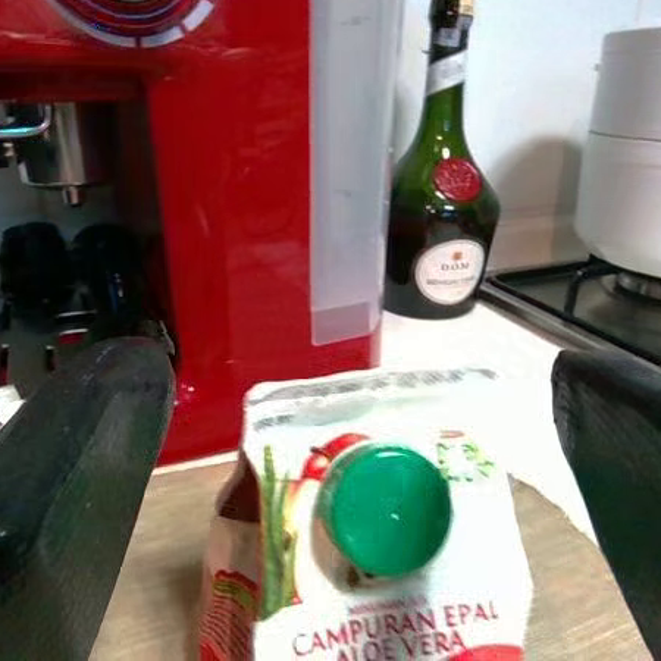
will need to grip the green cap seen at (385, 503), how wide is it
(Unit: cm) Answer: 3.1
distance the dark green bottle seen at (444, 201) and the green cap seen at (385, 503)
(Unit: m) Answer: 0.344
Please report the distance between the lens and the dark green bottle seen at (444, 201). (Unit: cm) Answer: 44.4
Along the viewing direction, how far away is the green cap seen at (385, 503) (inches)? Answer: 5.2
